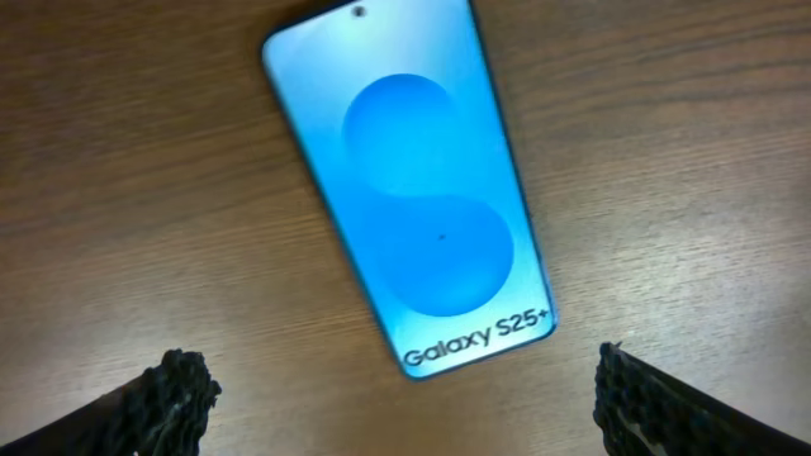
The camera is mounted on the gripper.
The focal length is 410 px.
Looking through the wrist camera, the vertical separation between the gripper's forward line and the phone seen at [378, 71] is 58 millimeters up.
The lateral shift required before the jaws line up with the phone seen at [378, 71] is 9 millimeters left.
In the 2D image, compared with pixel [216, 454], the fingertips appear higher.
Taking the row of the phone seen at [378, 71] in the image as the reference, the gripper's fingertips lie below it.
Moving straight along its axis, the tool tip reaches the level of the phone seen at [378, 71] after 86 millimeters.
